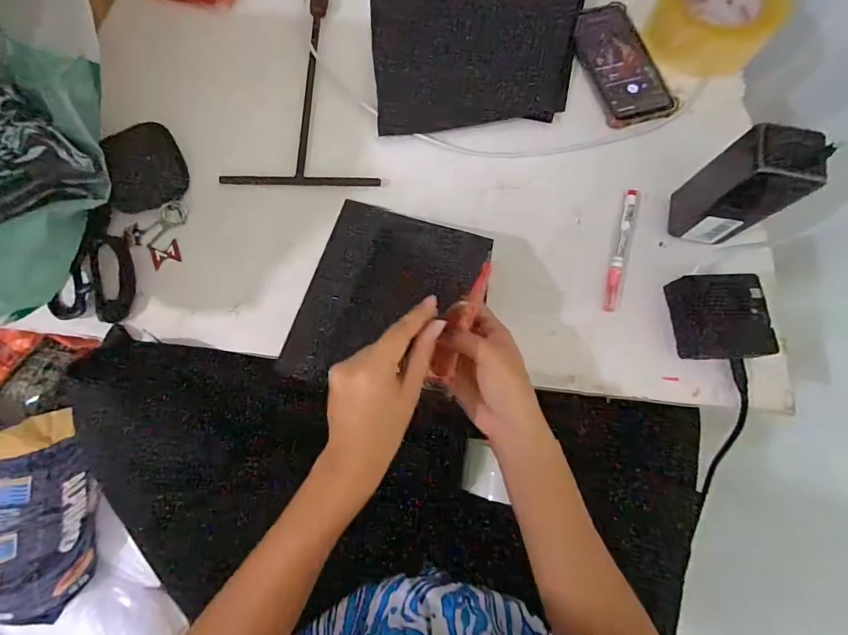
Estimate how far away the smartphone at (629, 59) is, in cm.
53.2
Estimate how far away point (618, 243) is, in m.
0.459
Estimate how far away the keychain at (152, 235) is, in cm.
49.2
